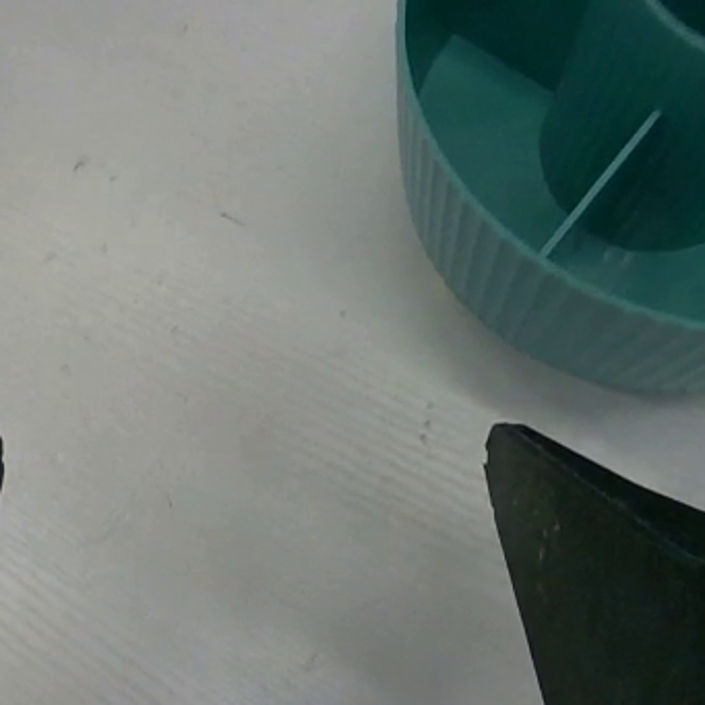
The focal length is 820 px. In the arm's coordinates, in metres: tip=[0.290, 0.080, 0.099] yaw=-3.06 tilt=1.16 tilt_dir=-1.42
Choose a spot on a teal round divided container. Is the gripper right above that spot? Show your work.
Teal round divided container: pixel (650, 15)
Going straight down, the gripper lands at: (302, 497)
Error right in the picture ≈ 0.080 m
Error up in the picture ≈ 0.076 m
Picture right, in the arm's axes = (cos(yaw), sin(yaw)) = (cos(-3.06), sin(-3.06)) = (-0.997, -0.082)
Picture up, in the arm's axes = (-sin(yaw), cos(yaw)) = (0.082, -0.997)
Move = error right × picture right + error up × picture up = 0.080 × (-0.997, -0.082) + 0.076 × (0.082, -0.997) = (-0.074, -0.082) m
New position = tip + move = (0.290, 0.080) + (-0.074, -0.082) = (0.216, -0.002) m
Distance to move = √((-0.074)² + (-0.082)²) = 0.110 m
Lined up (within 0.02 m)? 0.110 ≥ 0.02, so no
